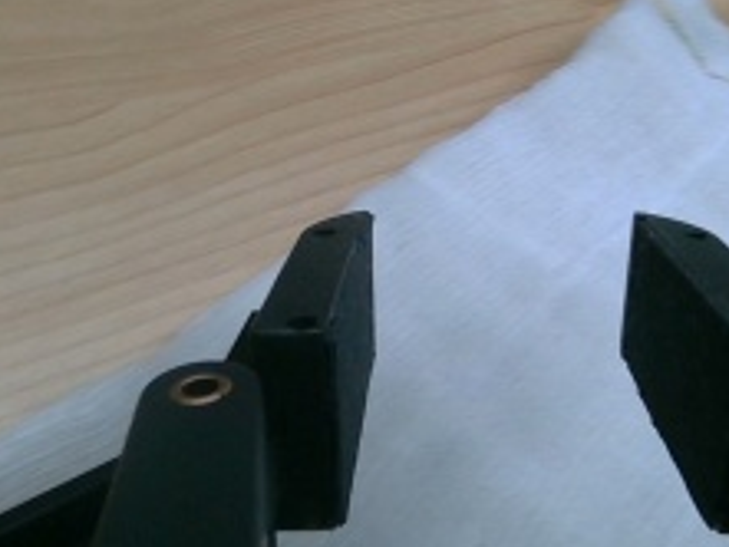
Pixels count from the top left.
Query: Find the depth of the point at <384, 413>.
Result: 14.3 centimeters
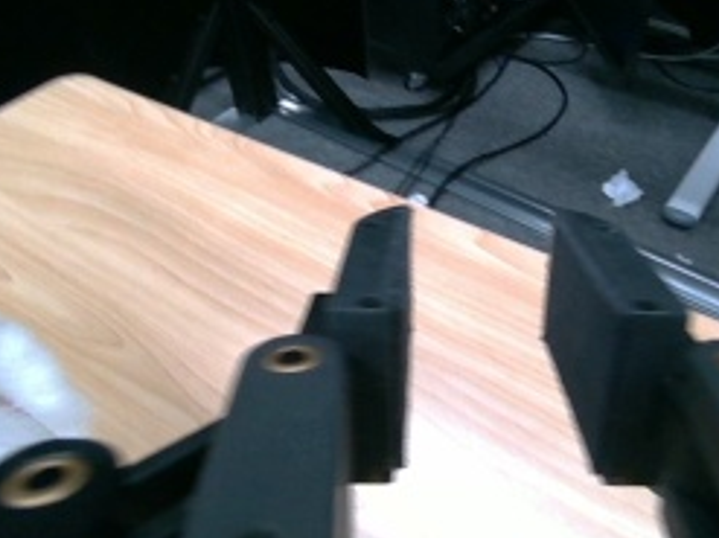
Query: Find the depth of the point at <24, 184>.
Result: 46.4 centimeters
